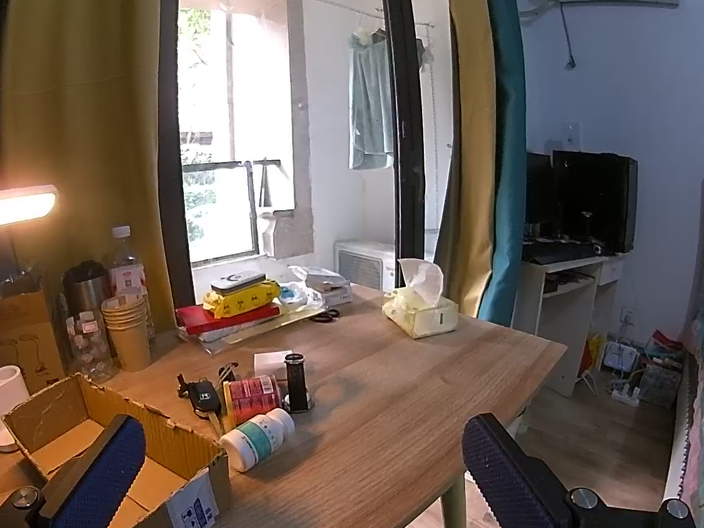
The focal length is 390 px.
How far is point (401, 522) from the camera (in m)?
0.288
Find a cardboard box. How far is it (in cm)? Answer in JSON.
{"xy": [178, 496], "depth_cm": 24.9}
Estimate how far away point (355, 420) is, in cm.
43.7
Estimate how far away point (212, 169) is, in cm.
238.0
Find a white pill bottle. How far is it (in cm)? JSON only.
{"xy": [258, 436], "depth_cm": 36.5}
